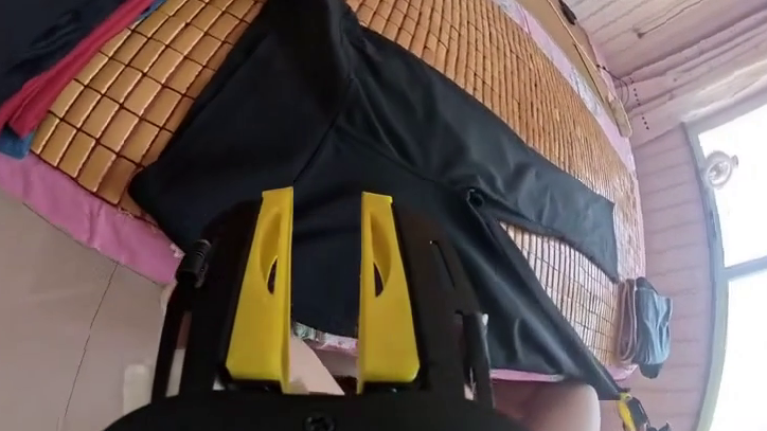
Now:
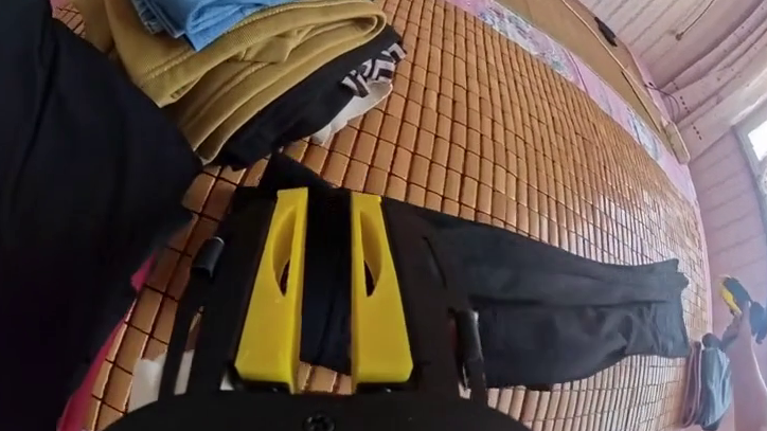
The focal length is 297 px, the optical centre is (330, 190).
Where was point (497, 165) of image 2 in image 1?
[431, 35]
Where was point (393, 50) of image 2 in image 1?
out of view
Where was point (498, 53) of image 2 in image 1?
out of view
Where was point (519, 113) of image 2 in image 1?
[458, 16]
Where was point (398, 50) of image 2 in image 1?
out of view
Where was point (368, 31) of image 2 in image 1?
out of view
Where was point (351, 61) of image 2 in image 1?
out of view
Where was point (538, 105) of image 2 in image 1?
[478, 20]
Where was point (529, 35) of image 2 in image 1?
out of view
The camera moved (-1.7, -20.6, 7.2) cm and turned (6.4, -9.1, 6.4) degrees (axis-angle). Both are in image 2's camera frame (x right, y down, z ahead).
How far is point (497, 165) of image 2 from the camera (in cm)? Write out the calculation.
Same point in image 1: (431, 35)
Lens distortion: too large to triangulate
Depth ≈ 38.5 cm
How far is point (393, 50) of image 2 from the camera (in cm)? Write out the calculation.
Same point in image 1: out of view, so can't triangulate
Depth ≈ 31.0 cm
